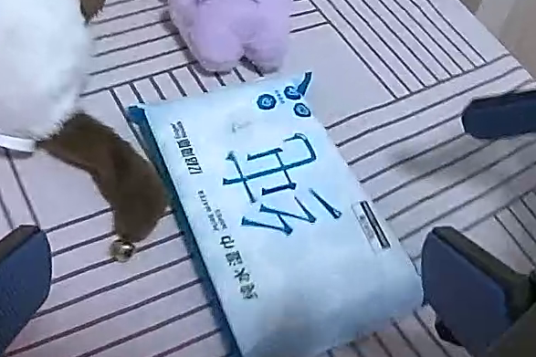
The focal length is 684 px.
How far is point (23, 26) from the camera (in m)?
0.24
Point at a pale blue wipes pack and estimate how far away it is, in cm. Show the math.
Position in the image: (278, 216)
Edges: (187, 246), (354, 175)
Apparent span = sqrt((354 - 187)**2 + (246 - 175)**2) = 181 px
True span ~ 7.0 cm
Depth = focal length * true span / apparent span = 684 * 7.0 / 181 = 26.5 cm
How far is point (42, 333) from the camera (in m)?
0.22
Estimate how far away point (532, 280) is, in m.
0.10
